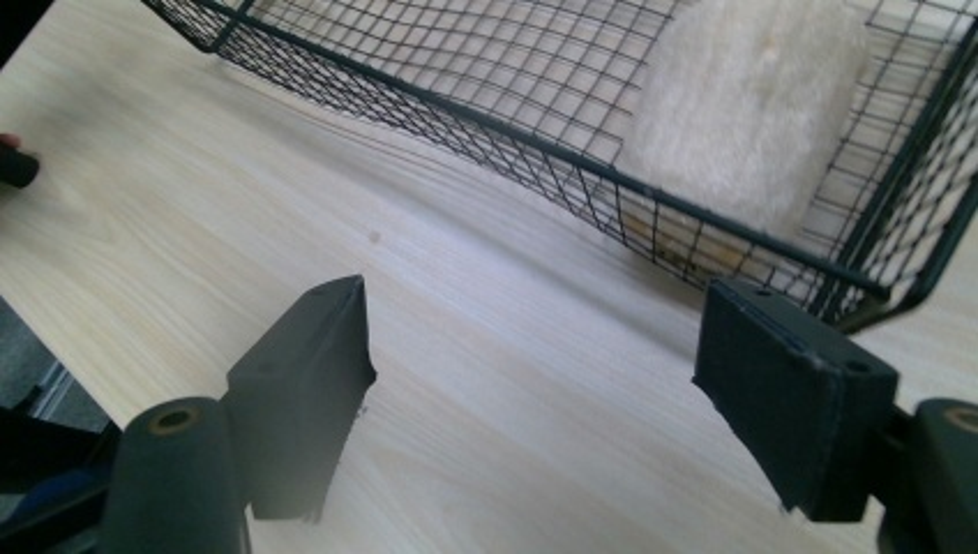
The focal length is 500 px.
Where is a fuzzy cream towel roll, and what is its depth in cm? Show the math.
Location: (755, 61)
Opposite edges: (648, 62), (840, 129)
Apparent size = √((840 - 648)² + (129 - 62)²) = 203 px
True size ≈ 6.2 cm
Depth = focal length × true size / apparent size = 500 × 6.2 / 203 = 15.3 cm
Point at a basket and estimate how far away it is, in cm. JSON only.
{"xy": [503, 79], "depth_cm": 24.7}
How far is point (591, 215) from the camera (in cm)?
21.1
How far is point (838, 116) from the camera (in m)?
0.150
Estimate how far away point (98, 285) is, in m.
0.288
